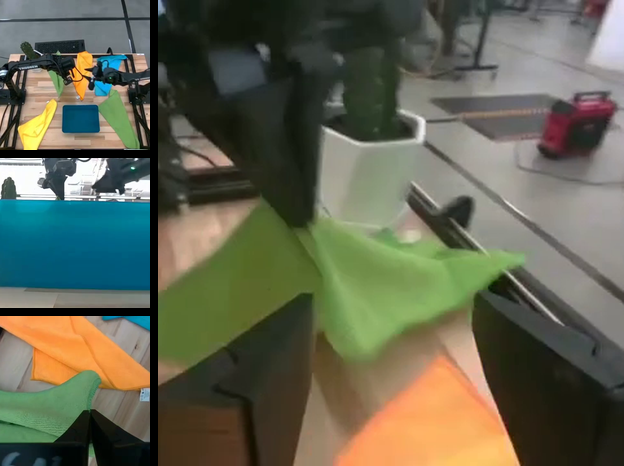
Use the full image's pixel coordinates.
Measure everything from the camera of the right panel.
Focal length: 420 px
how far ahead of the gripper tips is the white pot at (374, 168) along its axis Approximately 378 millimetres.
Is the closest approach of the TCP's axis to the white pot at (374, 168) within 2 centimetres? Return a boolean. False
